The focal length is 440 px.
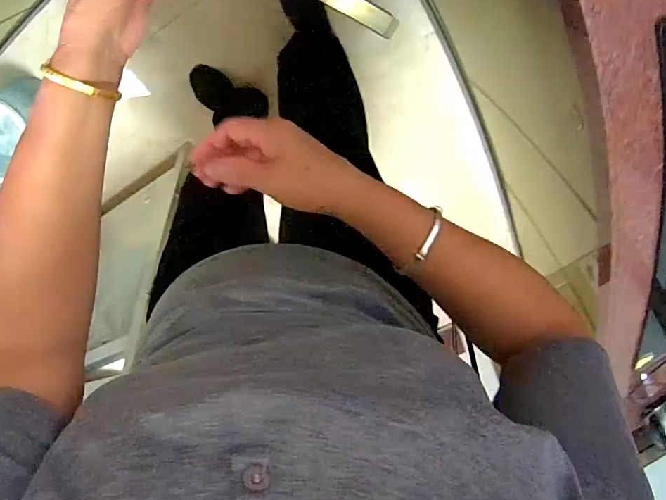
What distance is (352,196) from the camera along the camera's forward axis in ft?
1.052

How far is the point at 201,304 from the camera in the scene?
35.1cm

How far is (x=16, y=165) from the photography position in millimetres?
215

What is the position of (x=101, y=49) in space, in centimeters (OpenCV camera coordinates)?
(-14.2, -12.6, 22.3)

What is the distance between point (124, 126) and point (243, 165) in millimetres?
1174

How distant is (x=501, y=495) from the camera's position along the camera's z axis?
0.154 metres

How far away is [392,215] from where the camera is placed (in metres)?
0.323

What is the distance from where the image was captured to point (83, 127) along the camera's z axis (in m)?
0.233

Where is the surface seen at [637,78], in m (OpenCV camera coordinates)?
(0.286, -0.147, 0.302)

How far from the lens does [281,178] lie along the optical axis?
319mm

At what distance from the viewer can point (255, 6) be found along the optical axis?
914 millimetres

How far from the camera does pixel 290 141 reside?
12.71 inches

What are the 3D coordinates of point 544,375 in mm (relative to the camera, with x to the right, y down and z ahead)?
(170, 99, 306)
